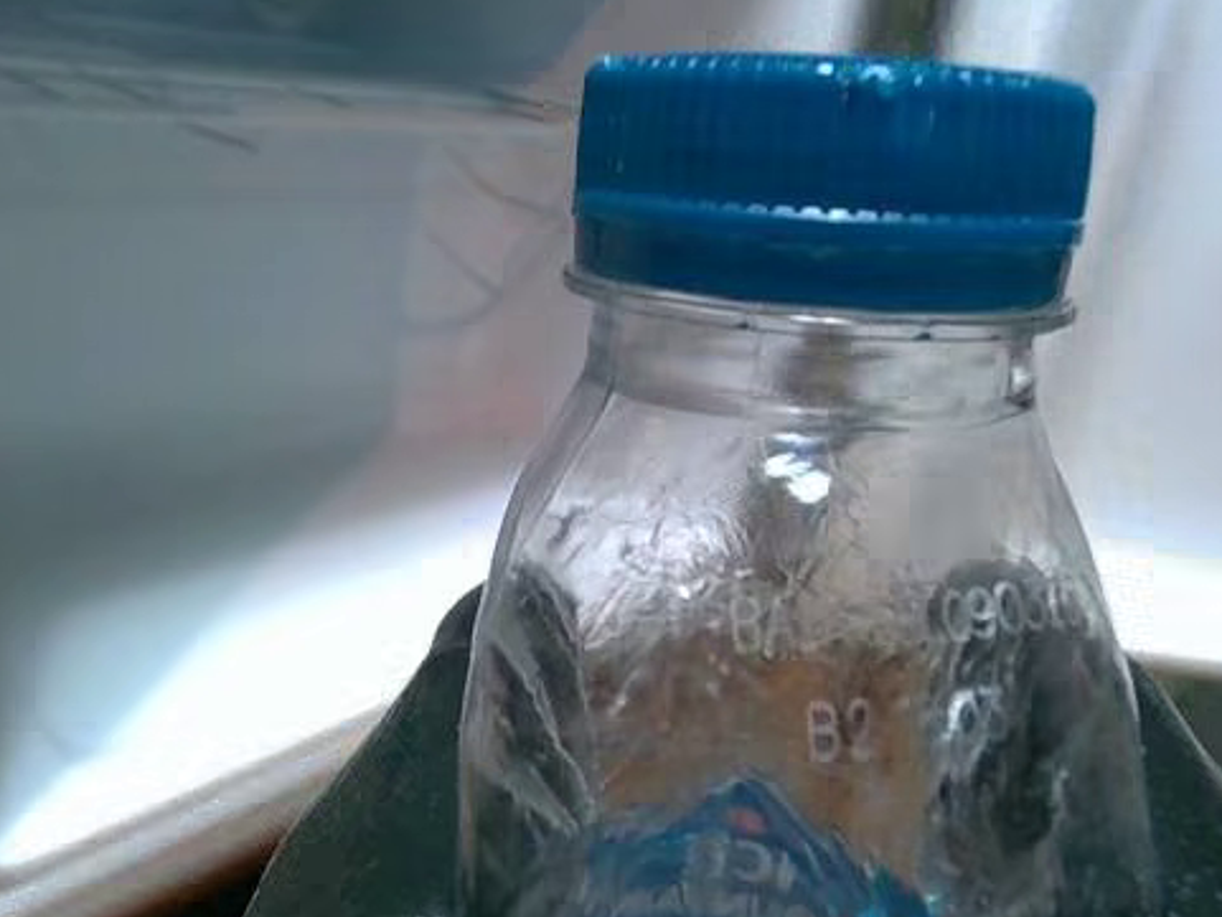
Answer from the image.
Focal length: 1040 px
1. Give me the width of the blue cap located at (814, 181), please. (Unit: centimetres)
1.5 cm
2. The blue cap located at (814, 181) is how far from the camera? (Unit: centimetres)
6.1 cm
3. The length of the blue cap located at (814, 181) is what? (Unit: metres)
0.033 m
